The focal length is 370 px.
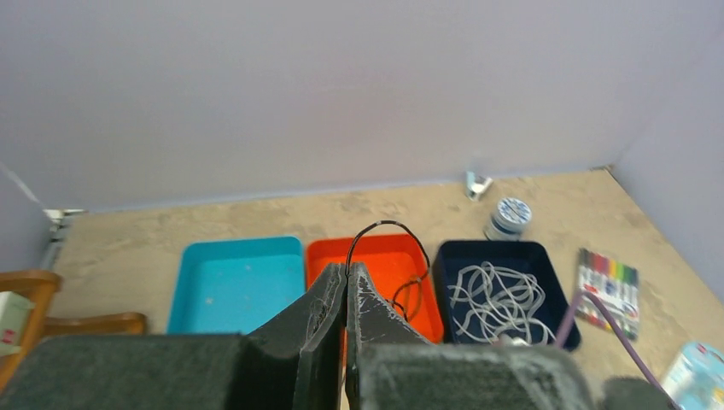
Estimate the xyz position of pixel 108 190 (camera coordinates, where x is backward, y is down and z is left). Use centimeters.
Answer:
(-64.3, -3.1, 46.0)

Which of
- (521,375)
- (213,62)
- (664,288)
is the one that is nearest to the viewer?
(521,375)

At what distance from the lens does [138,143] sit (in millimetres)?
581

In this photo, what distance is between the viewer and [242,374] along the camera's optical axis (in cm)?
3.3

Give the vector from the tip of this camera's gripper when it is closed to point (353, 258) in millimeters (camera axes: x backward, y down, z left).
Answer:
(-487, 61, 16)

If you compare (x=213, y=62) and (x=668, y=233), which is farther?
(x=668, y=233)

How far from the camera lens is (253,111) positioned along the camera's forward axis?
1.881 ft

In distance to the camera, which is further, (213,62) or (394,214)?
(394,214)

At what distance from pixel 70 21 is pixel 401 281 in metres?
0.567

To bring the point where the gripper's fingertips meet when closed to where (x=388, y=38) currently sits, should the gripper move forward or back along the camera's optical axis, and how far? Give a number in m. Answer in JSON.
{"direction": "forward", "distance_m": 0.374}

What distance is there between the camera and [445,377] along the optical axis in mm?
31

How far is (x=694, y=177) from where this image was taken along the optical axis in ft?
2.270

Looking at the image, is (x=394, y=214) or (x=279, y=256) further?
(x=394, y=214)

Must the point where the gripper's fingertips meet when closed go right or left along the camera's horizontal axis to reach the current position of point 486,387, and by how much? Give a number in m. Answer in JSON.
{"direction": "right", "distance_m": 0.018}

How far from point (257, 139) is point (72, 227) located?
0.364m

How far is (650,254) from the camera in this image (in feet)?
2.264

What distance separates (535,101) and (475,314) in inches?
15.53

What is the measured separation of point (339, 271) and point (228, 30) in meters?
0.463

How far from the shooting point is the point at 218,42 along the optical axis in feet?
1.587

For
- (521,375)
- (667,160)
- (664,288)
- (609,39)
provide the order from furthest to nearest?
(667,160), (664,288), (609,39), (521,375)

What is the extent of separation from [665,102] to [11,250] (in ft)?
3.935

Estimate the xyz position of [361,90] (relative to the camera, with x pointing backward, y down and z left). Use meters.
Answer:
(-0.580, -0.186, 0.009)

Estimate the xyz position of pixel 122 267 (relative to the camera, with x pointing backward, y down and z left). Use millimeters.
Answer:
(-593, 97, 400)

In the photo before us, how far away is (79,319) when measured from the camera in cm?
49.2

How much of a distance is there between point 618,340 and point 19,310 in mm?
785

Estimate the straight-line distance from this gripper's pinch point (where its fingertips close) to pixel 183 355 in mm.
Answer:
117

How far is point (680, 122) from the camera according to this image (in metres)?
0.708
